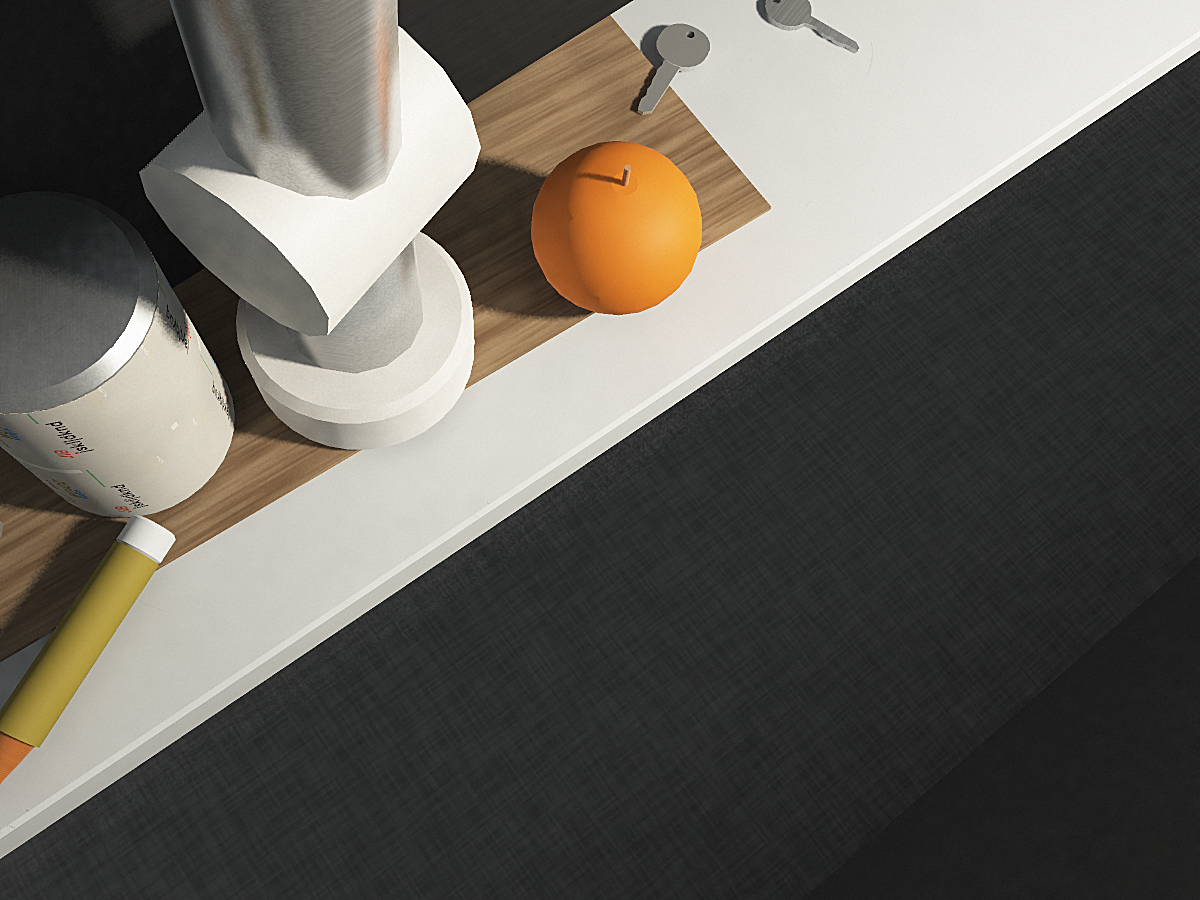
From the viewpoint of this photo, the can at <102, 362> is 0.313 metres away.
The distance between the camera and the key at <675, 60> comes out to 0.502 metres.
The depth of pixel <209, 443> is 0.395 metres.
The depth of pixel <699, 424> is 1.294 metres.
